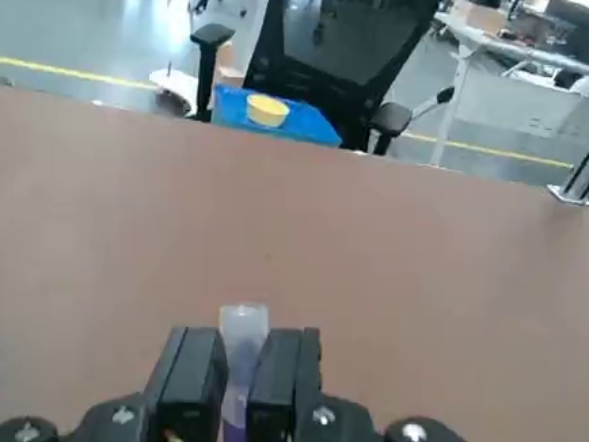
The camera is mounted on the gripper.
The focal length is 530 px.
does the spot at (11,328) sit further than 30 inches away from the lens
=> No.
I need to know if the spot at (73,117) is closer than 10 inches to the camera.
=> No.
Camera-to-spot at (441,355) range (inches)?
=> 20.7
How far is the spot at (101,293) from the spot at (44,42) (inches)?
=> 110.9
